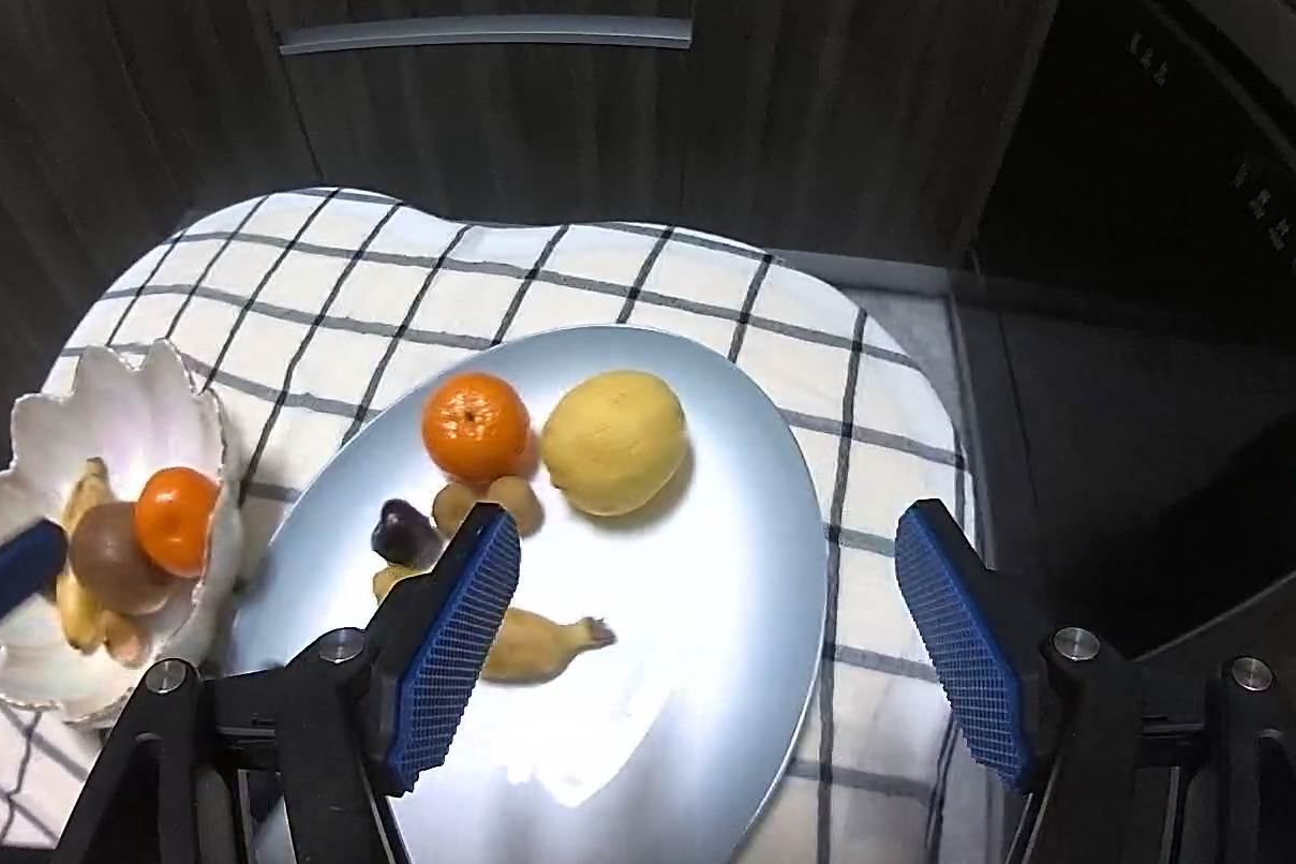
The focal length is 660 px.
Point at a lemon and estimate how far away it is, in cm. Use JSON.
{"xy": [613, 443], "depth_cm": 24.5}
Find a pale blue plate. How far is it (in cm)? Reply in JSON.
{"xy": [590, 735], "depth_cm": 21.6}
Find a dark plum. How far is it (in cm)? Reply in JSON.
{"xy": [404, 529], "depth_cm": 24.3}
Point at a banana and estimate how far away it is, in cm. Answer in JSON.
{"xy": [541, 641], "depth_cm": 22.2}
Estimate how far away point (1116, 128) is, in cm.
48.1
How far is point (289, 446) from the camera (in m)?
0.290
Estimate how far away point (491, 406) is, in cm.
26.4
